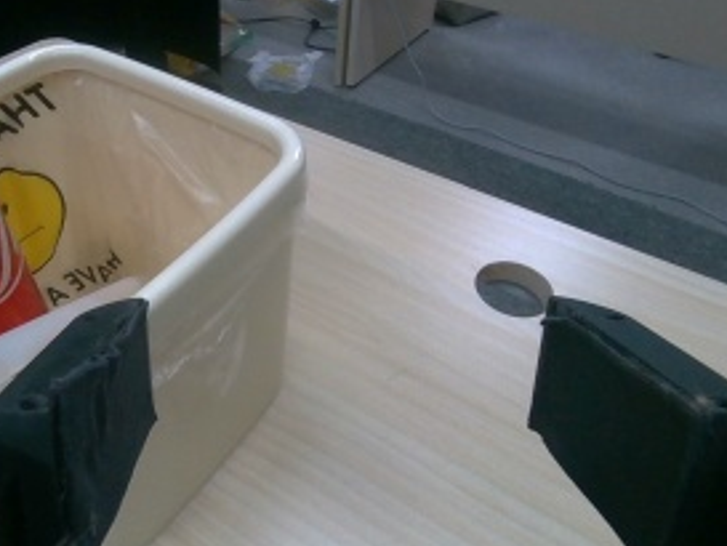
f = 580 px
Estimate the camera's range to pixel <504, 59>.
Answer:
201.5 cm from the camera.
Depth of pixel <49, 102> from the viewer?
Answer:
Roughly 27.2 cm.
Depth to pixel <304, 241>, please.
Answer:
Somewhere near 40.5 cm.
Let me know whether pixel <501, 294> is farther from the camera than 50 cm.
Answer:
No
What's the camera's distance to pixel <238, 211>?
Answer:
I'd say 19.2 cm.
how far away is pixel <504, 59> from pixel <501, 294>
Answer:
Estimated: 180.2 cm.
